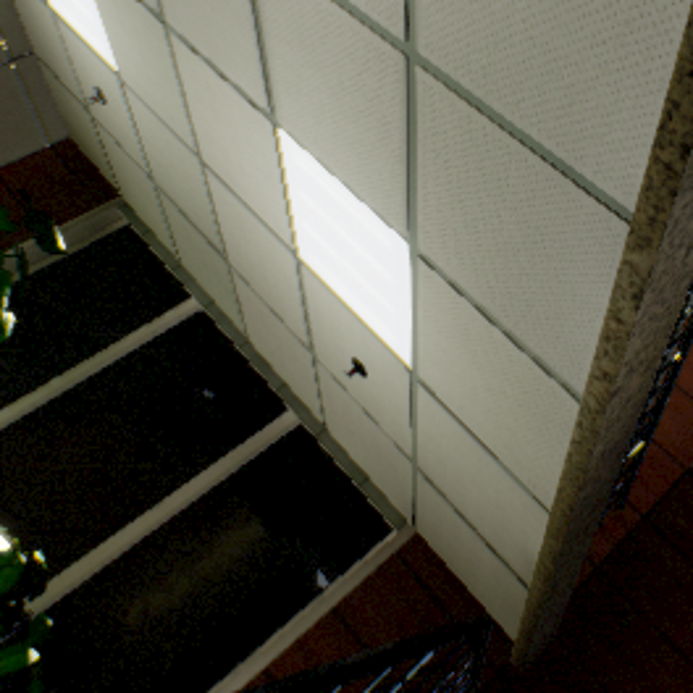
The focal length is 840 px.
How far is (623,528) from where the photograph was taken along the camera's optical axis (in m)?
5.85

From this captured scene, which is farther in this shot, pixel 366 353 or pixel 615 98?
pixel 366 353

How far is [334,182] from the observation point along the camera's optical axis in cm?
377

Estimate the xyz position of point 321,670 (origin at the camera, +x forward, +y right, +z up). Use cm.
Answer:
(233, -3, -78)

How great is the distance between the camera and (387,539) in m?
6.17

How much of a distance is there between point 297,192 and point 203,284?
3053mm

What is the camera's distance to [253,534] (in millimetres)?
6304

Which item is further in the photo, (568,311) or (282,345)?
(282,345)

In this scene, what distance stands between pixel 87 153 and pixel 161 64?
11.3 feet

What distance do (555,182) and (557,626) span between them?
3724 mm

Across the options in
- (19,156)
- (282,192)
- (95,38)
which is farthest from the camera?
(19,156)

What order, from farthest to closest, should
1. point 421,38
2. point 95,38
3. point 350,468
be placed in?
point 350,468 > point 95,38 > point 421,38

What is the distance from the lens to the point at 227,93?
4.25 metres

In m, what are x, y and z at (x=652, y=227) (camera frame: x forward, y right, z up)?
(2.02, 0.78, 0.30)

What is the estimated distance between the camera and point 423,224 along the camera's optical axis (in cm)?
328

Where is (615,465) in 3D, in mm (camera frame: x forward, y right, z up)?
(3465, 1123, -487)

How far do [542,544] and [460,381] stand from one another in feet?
2.71

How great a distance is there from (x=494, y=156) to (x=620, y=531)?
402 cm

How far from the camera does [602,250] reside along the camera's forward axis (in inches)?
94.5

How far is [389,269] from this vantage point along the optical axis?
12.5ft

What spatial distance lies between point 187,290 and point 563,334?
16.0 ft

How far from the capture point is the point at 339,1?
2.86 m

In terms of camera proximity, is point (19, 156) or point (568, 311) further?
point (19, 156)
